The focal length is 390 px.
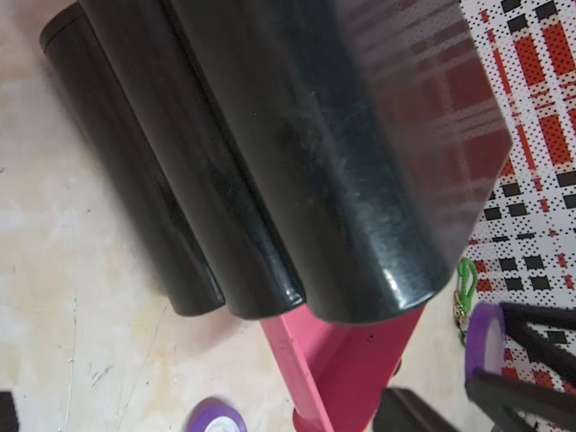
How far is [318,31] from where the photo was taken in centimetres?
14.4

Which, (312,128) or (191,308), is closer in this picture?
(312,128)

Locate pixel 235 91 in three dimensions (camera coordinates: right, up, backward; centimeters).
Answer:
(-2.1, 4.6, -15.3)

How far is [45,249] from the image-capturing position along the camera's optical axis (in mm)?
216

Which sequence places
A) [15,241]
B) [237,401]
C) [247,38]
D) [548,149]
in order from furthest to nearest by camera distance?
[548,149], [237,401], [15,241], [247,38]

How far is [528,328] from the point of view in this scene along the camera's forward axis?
27.5 centimetres

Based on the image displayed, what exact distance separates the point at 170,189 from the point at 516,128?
2.115 ft

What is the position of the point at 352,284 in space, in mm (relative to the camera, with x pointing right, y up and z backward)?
(23, -25, -166)

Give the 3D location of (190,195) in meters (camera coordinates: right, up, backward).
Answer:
(-0.051, 0.010, -0.199)

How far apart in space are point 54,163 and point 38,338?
101mm

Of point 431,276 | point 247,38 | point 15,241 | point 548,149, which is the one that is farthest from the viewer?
point 548,149

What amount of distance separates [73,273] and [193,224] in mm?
91

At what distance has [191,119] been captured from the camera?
183 mm

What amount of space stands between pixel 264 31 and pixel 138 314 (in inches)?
7.76

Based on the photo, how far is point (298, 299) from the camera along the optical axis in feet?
0.679

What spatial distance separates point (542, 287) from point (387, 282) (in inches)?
26.57

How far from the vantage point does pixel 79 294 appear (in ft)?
0.753

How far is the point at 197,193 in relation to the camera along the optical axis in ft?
0.645

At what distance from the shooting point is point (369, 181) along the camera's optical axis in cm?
15.6

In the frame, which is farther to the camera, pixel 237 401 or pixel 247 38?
pixel 237 401

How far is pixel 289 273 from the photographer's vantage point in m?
0.205

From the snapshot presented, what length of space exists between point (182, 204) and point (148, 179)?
3.4 cm

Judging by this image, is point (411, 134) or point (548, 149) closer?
point (411, 134)
